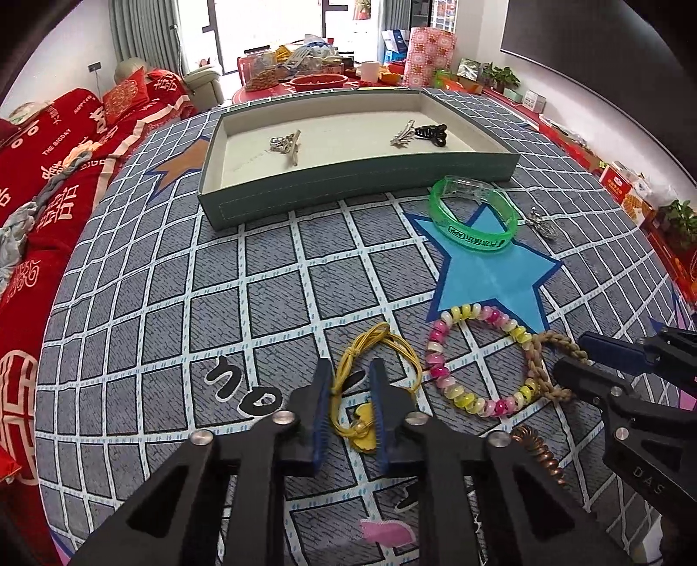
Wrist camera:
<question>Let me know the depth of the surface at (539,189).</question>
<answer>9.0 in</answer>
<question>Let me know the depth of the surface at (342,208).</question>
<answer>7.6 in</answer>
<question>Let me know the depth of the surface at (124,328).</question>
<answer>5.5 in</answer>
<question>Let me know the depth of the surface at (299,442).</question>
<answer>2.8 in</answer>
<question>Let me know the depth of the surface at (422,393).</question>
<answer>4.9 in</answer>
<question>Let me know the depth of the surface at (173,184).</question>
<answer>9.0 in</answer>
